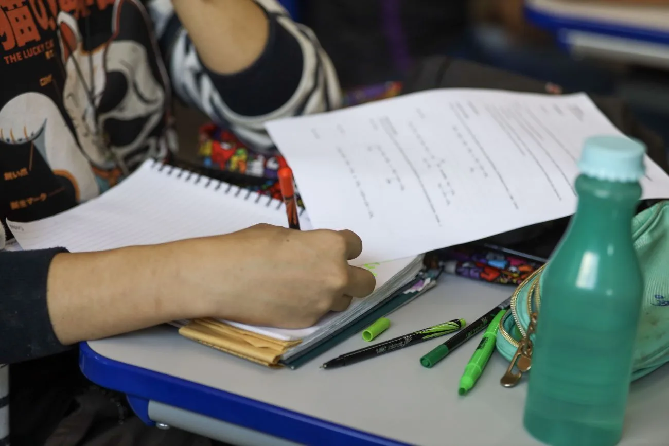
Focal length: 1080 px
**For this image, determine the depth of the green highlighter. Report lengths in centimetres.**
The green highlighter sits about 75.5 centimeters away.

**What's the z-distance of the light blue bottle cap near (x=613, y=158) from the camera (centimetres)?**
Roughly 61.5 centimeters from the viewpoint.

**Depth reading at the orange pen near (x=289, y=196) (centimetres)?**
Close to 80.3 centimeters.

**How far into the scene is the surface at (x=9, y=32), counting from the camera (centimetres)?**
Maybe 90.5 centimeters.

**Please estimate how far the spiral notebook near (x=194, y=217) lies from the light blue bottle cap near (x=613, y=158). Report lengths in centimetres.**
It's about 40.1 centimeters.

